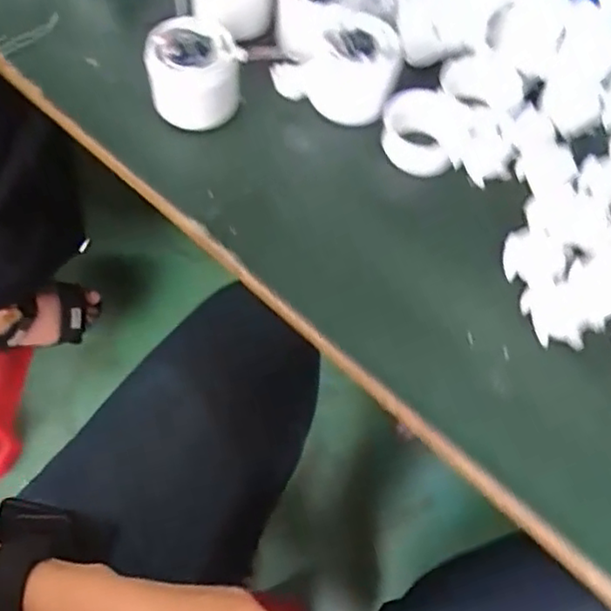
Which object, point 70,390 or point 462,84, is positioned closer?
point 462,84

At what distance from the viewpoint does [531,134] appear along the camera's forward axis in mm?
475

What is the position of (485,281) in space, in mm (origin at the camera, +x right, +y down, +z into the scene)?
(114, -16, 428)

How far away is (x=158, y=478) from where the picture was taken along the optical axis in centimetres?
60.6

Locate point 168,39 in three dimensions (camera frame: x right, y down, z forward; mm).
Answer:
(-90, -174, 425)

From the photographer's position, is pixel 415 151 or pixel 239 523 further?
pixel 239 523

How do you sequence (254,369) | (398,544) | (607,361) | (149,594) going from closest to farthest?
(149,594) < (607,361) < (254,369) < (398,544)

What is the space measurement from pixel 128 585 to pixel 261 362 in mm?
269

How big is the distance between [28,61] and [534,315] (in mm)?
412

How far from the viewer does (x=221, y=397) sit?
59.5cm

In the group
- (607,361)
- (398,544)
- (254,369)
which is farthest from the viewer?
(398,544)

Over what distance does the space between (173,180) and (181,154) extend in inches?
0.94

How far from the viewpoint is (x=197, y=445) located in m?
0.609

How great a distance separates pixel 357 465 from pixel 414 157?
731 millimetres

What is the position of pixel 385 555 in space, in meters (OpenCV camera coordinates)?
(0.124, 0.394, 1.050)

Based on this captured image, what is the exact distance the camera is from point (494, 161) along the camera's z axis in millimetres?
464

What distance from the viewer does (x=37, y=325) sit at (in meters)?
0.919

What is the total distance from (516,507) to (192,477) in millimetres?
339

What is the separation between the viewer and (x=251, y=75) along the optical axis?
43.4cm

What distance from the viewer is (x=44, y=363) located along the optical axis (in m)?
1.097

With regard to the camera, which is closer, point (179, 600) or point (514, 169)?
point (179, 600)

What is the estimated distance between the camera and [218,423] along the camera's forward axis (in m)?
0.607

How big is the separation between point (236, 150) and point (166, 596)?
28.8 cm
